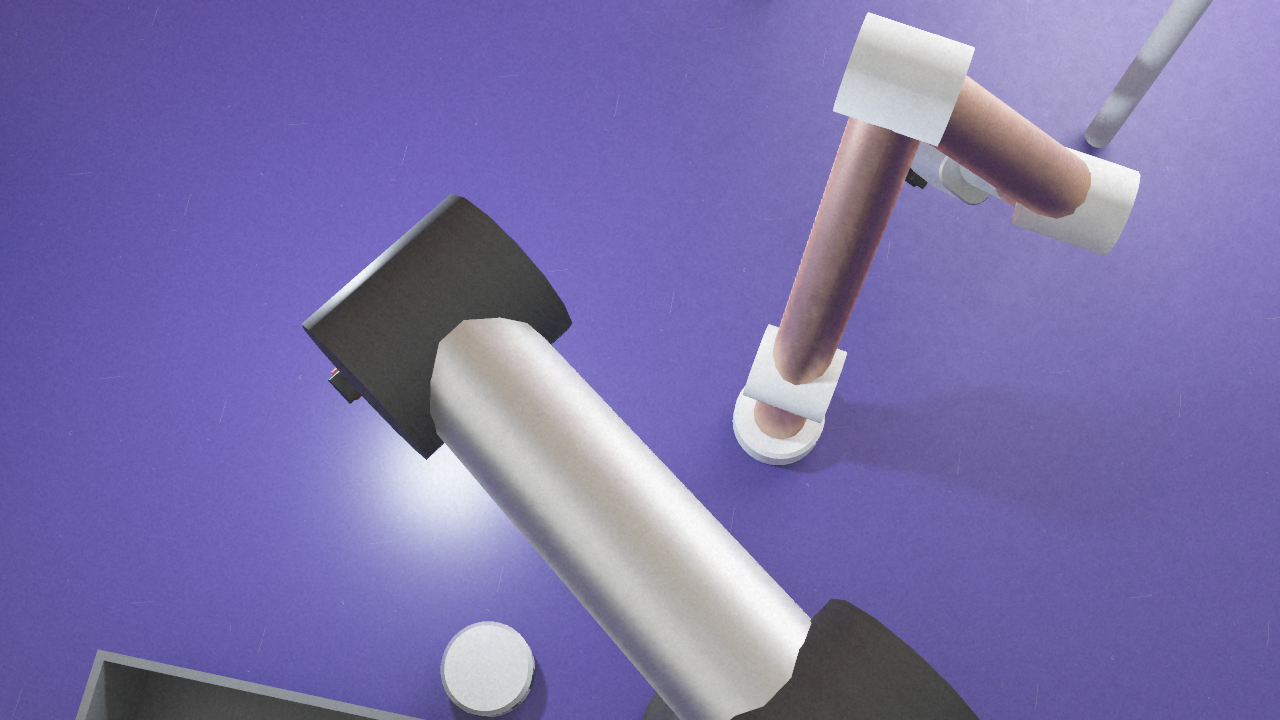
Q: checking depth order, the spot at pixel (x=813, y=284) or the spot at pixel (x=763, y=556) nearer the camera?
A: the spot at pixel (x=813, y=284)
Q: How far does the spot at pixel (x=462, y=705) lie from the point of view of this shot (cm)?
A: 124 cm
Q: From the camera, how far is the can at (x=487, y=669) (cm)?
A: 125 cm
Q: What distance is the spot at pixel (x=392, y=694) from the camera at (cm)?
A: 128 cm
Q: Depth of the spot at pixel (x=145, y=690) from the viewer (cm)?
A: 128 cm
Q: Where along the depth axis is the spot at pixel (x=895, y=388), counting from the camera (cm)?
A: 137 cm
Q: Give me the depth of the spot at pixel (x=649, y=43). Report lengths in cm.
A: 148 cm
